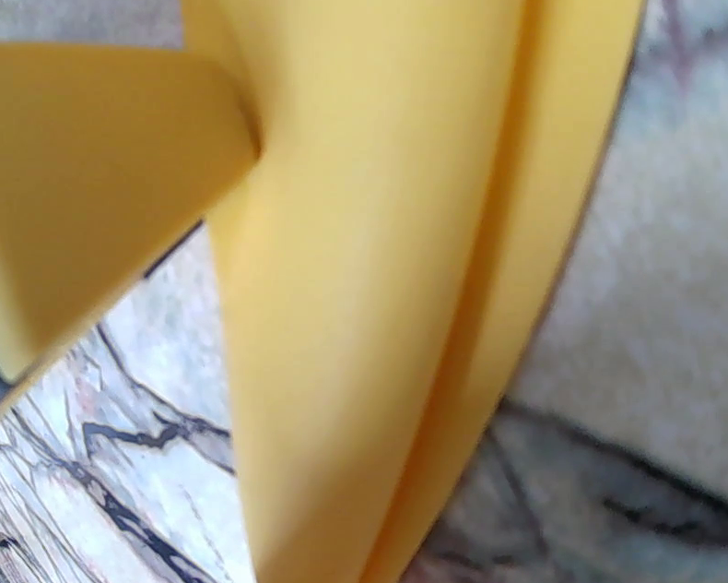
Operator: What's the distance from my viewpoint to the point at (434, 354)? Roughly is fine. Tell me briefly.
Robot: 7 cm from the camera.
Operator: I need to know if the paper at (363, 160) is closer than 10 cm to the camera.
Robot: Yes.
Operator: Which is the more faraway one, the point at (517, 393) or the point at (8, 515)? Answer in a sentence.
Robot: The point at (8, 515) is more distant.
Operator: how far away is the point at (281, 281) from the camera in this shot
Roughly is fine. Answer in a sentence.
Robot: The depth is 8 cm.
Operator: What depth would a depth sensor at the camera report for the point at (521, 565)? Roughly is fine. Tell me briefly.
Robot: 7 cm or so.
